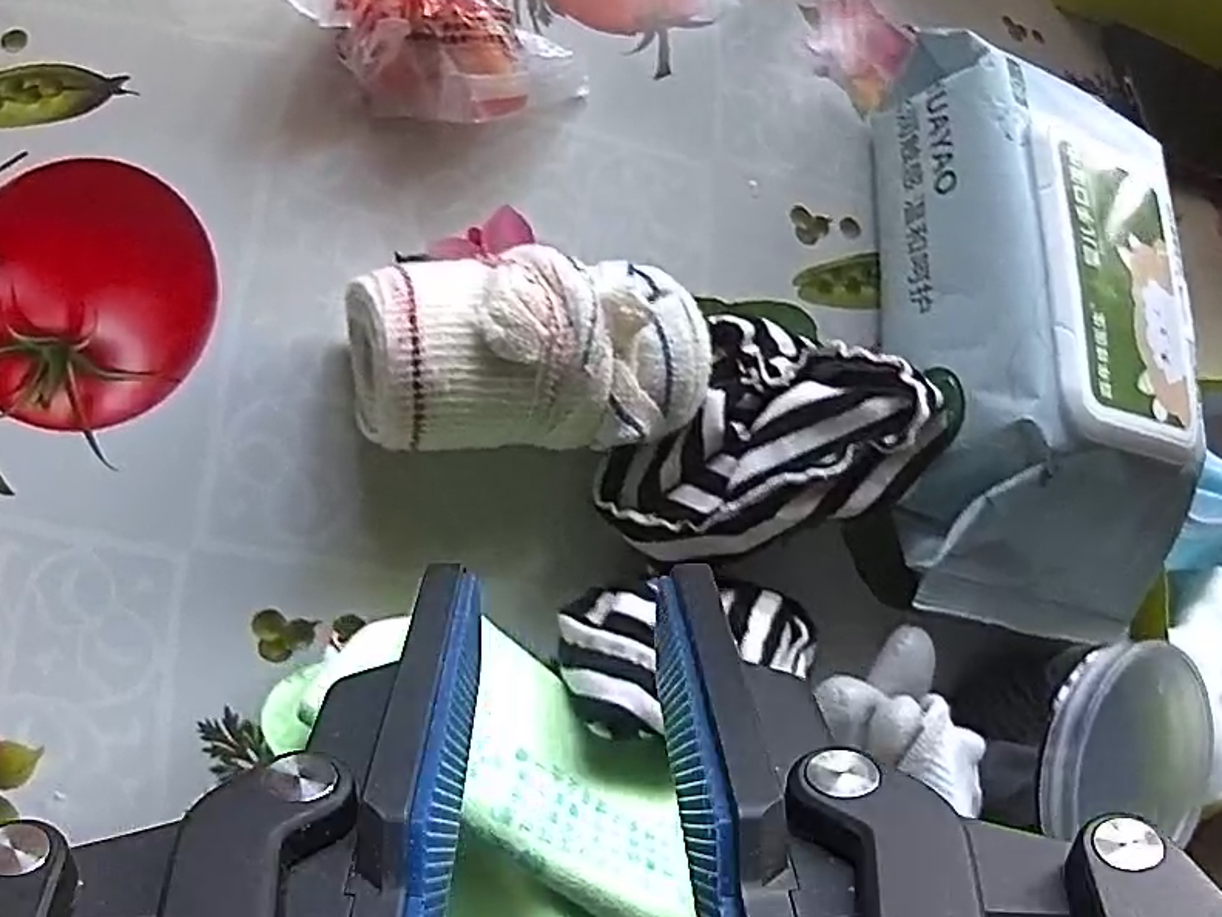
[request] Is the measured width of the white cloth seen at (526, 345) below 0.9 inches?
[reply] no
[request] Toward the green cloth seen at (568, 868) in the image: is the white cloth seen at (526, 345) moved up or down?
[reply] down
